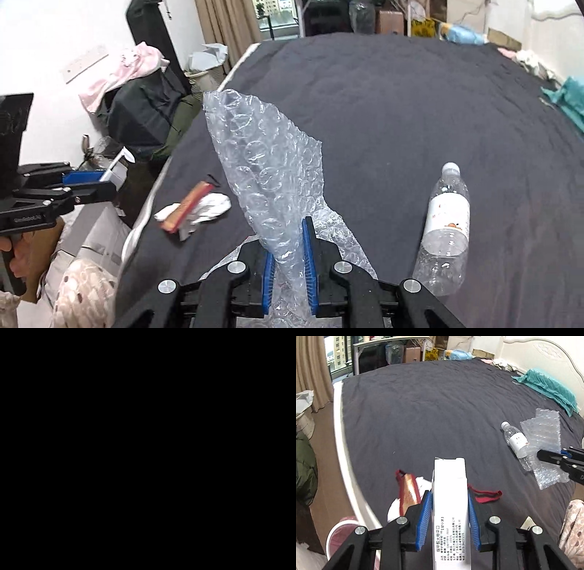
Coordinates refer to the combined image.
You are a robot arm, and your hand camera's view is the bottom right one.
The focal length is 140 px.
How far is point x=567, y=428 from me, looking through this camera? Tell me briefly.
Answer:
0.654 m.
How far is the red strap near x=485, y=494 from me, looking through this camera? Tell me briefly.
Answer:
0.303 m.
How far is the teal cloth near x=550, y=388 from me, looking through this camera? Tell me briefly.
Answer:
0.955 m.
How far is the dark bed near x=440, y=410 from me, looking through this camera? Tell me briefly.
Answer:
0.528 m.
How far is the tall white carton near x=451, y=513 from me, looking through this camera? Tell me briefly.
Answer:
0.098 m.
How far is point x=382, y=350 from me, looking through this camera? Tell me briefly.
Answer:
1.665 m.
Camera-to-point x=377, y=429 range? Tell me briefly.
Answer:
Roughly 0.412 m.
